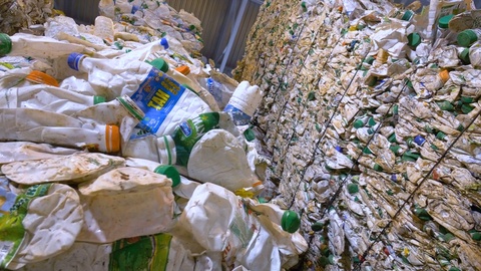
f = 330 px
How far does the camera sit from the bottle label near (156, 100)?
Depth: 50.7 cm.
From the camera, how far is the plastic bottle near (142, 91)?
It's roughly 50.5 cm from the lens.
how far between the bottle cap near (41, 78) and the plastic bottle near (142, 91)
About 14.0 cm apart.
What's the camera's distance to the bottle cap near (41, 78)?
That's 47.7 cm.
